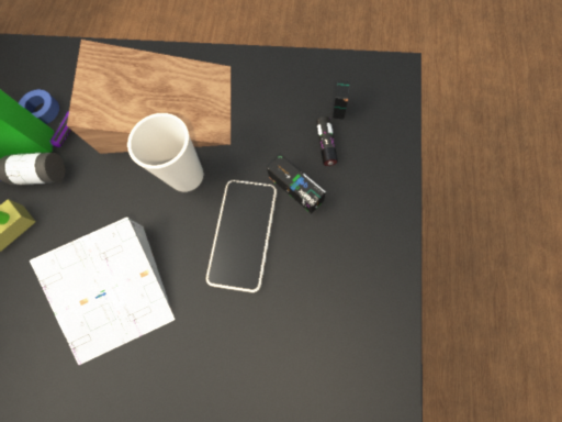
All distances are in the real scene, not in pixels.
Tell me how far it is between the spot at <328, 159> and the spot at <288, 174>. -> approximately 2.5 in
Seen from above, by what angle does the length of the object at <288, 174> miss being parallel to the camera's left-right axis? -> approximately 44°
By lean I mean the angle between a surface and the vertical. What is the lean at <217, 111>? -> approximately 69°
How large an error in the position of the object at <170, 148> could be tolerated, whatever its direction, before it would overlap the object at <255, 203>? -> approximately 1.5 in
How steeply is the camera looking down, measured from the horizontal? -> approximately 72°
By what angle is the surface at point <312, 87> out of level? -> approximately 0°
